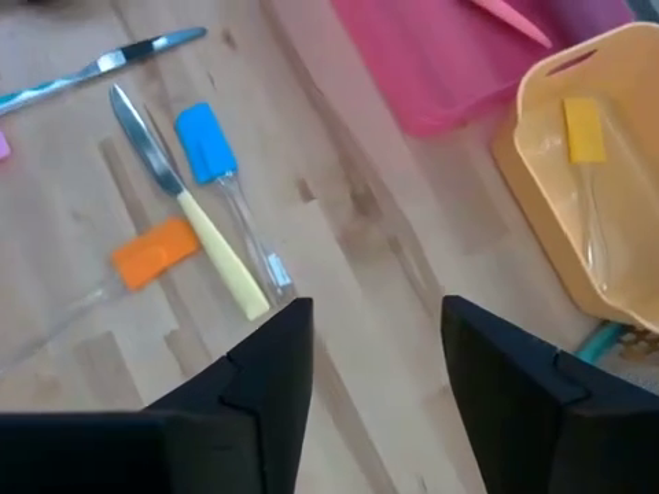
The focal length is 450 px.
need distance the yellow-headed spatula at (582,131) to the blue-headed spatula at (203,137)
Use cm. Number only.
31.3
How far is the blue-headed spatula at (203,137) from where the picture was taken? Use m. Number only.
0.345
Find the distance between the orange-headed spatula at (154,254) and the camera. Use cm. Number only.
32.7
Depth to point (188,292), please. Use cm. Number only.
32.9
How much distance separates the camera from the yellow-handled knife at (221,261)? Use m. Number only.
0.328
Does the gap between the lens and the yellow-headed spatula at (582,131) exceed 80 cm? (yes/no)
no
